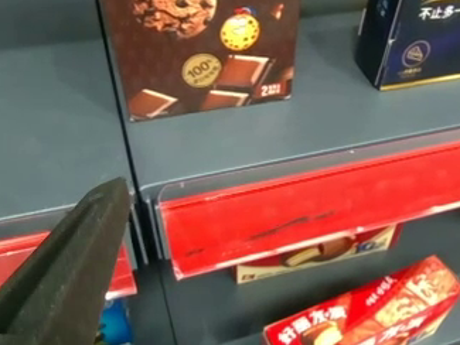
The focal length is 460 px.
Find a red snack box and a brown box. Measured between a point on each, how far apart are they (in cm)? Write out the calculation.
Red snack box: at (324, 342), depth ≈ 46.6 cm
Brown box: at (201, 10), depth ≈ 19.0 cm
Offset in the image plane ≈ 23.1 cm
Depth offset = 46.6 − 19.0 = 27.6 cm
Distance = √(offset in the image plane² + depth offset²) = √(23.1² + 27.6²) = 36.0 cm
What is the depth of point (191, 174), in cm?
20.2
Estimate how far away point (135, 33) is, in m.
0.190
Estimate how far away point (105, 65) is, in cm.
24.8
